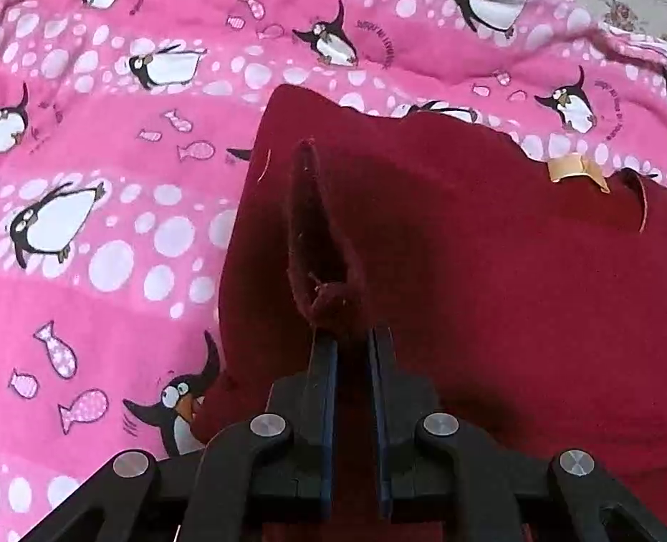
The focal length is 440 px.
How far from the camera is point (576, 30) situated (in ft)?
0.796

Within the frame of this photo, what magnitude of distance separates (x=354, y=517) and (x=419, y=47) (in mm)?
287

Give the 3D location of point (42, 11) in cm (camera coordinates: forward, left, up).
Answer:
(23.2, 21.8, 18.4)

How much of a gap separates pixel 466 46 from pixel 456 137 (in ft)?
0.306

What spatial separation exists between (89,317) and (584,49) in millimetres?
355

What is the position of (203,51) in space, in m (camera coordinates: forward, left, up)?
(0.266, 0.090, 0.148)

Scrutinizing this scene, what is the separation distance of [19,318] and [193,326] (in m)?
0.077

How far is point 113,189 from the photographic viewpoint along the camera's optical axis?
0.624 ft

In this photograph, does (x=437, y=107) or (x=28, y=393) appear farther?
(x=437, y=107)

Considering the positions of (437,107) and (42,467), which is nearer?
(42,467)

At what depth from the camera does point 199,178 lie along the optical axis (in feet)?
0.683

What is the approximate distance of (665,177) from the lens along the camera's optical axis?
28.1cm

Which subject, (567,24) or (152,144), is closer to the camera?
(152,144)

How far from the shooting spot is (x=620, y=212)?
0.761ft

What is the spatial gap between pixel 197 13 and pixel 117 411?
268 mm

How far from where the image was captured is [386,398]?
83 mm

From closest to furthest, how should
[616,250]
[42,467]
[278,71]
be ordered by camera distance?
[42,467]
[616,250]
[278,71]

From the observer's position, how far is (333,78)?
27.0 centimetres

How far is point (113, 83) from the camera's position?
0.808 ft

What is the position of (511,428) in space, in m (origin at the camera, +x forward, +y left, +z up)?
(0.129, -0.057, -0.052)

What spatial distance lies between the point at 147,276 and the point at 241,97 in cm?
13.6

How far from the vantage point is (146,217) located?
187 mm

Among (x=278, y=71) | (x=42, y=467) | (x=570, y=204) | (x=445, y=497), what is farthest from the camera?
(x=278, y=71)
